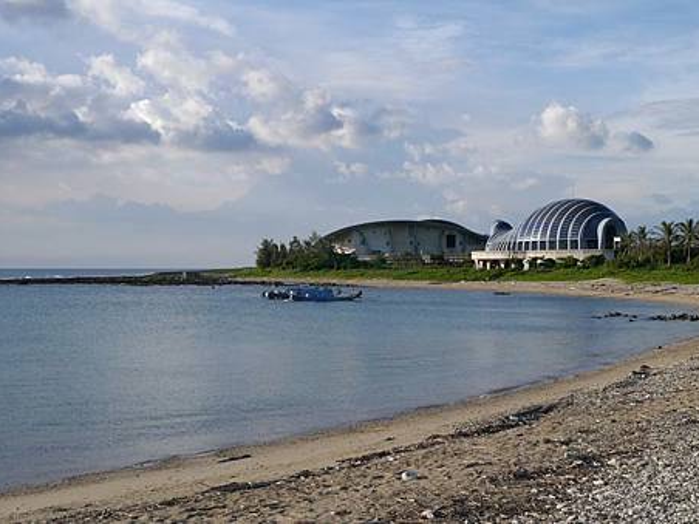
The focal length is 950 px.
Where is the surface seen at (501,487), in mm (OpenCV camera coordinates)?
(1766, 2618, 11048)

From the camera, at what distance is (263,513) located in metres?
10.7

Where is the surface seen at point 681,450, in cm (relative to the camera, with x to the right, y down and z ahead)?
(434, 247, 1244)

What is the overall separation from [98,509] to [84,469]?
409cm

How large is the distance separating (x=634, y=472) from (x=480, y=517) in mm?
2585

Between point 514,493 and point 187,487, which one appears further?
point 187,487

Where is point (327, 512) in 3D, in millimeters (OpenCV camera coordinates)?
(-246, 2753, 10496)

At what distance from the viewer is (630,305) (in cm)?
7329

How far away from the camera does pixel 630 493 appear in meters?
10.1

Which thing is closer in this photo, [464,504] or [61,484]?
[464,504]

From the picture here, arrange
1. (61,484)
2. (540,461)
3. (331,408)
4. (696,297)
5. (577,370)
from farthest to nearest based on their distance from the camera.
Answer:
(696,297)
(577,370)
(331,408)
(61,484)
(540,461)

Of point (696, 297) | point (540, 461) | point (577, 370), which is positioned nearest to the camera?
point (540, 461)

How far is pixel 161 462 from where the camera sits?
16449 mm

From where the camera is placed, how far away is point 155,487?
46.2ft

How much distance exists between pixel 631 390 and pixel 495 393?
181 inches

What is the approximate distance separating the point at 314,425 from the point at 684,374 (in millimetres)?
9462

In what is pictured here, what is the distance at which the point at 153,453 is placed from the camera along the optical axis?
17.4 m

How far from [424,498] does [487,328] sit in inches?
1616

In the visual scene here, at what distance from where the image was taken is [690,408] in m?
16.5

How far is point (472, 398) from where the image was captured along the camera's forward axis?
954 inches

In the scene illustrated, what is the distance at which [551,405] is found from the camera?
19900 millimetres

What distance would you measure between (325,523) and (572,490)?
9.20 feet

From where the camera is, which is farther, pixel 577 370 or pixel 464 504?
pixel 577 370
